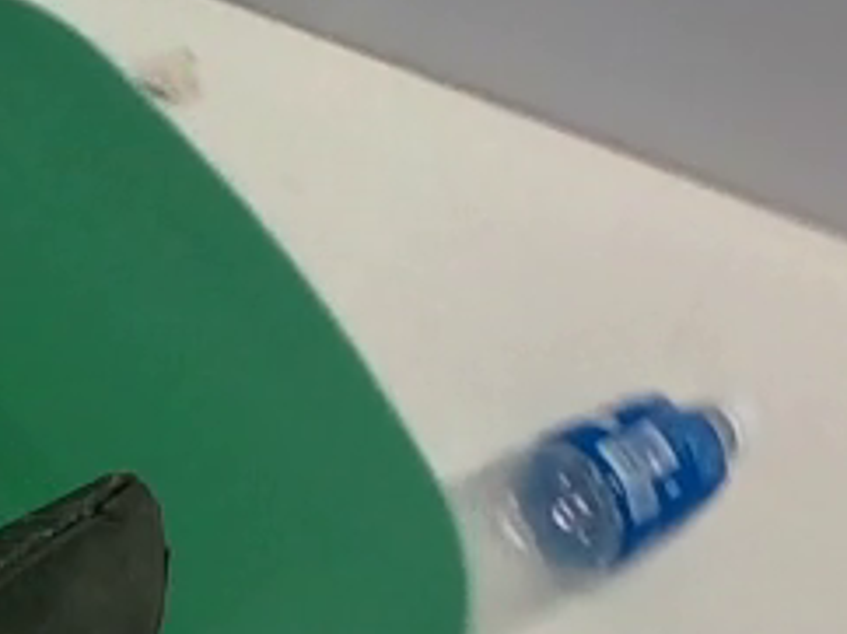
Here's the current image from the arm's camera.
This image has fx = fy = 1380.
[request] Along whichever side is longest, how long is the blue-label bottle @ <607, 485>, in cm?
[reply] 10.5 cm
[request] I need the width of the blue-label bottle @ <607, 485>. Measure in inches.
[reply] 2.2 in
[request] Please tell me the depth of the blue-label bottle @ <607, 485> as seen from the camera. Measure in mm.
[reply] 561 mm
